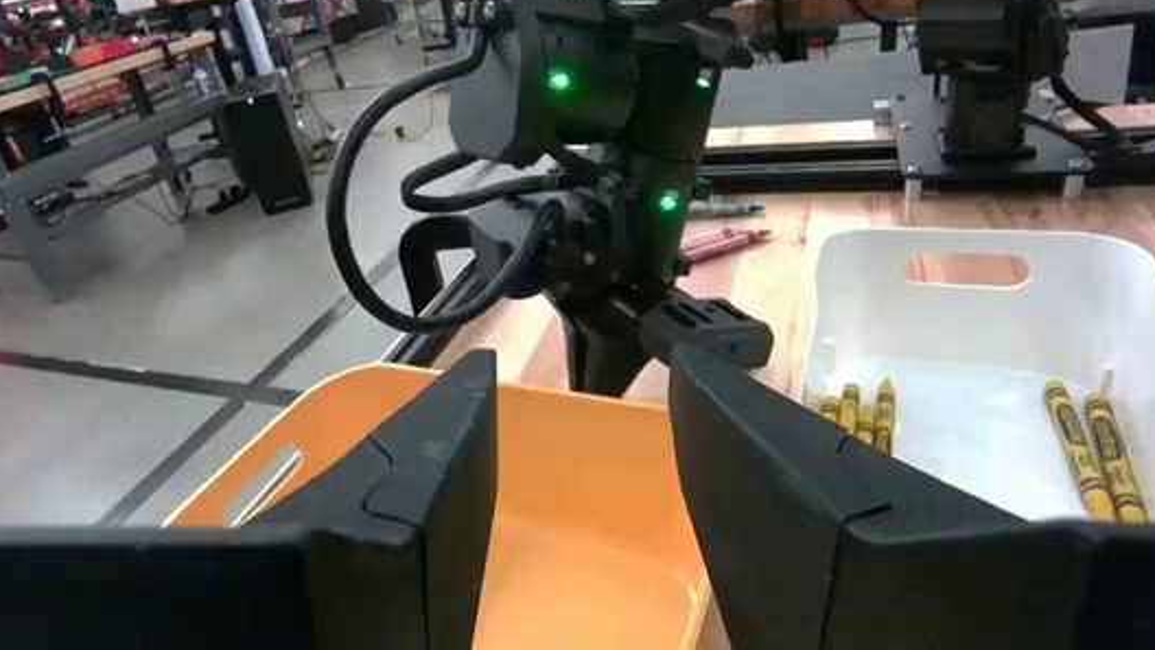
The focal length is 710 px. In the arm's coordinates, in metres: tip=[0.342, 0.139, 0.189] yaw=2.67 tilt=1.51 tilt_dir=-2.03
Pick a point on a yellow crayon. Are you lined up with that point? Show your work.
Yellow crayon: pixel (1092, 486)
Going straight down, the gripper lands: below the image
Gap right in the image ≈ 0.199 m
Gap up in the image ≈ 0.142 m
Image right, in the arm's axes = (cos(yaw), sin(yaw)) = (cos(2.67), sin(2.67)) = (-0.891, 0.454)
Image up, in the arm's axes = (-sin(yaw), cos(yaw)) = (-0.454, -0.891)
Move = gap right × image right + gap up × image up = 0.199 × (-0.891, 0.454) + 0.142 × (-0.454, -0.891) = (-0.242, -0.036) m
New position = tip + move = (0.342, 0.139) + (-0.242, -0.036) = (0.100, 0.103) m
Distance to move = √((-0.242)² + (-0.036)²) = 0.245 m
Lined up (within 0.02 m)? 0.245 ≥ 0.02, so no
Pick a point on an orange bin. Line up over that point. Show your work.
Orange bin: pixel (596, 585)
Going straight down, the gripper lands: below the image
Gap right in the image ≈ -0.015 m
Gap up in the image ≈ 0.131 m
Image right, in the arm's axes = (cos(yaw), sin(yaw)) = (cos(2.67), sin(2.67)) = (-0.891, 0.454)
Image up, in the arm's axes = (-sin(yaw), cos(yaw)) = (-0.454, -0.891)
Move = gap right × image right + gap up × image up = -0.015 × (-0.891, 0.454) + 0.131 × (-0.454, -0.891) = (-0.046, -0.124) m
New position = tip + move = (0.342, 0.139) + (-0.046, -0.124) = (0.296, 0.015) m
Distance to move = √((-0.046)² + (-0.124)²) = 0.132 m
Already lined up (within 0.02 m)? 0.132 ≥ 0.02, so no
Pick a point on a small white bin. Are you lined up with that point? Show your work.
Small white bin: pixel (970, 344)
Going straight down, the gripper lands: below the image
Gap right in the image ≈ 0.197 m
Gap up in the image ≈ 0.231 m
Image right, in the arm's axes = (cos(yaw), sin(yaw)) = (cos(2.67), sin(2.67)) = (-0.891, 0.454)
Image up, in the arm's axes = (-sin(yaw), cos(yaw)) = (-0.454, -0.891)
Move = gap right × image right + gap up × image up = 0.197 × (-0.891, 0.454) + 0.231 × (-0.454, -0.891) = (-0.280, -0.116) m
New position = tip + move = (0.342, 0.139) + (-0.280, -0.116) = (0.062, 0.023) m
Distance to move = √((-0.280)² + (-0.116)²) = 0.303 m
Lined up (within 0.02 m)? 0.303 ≥ 0.02, so no
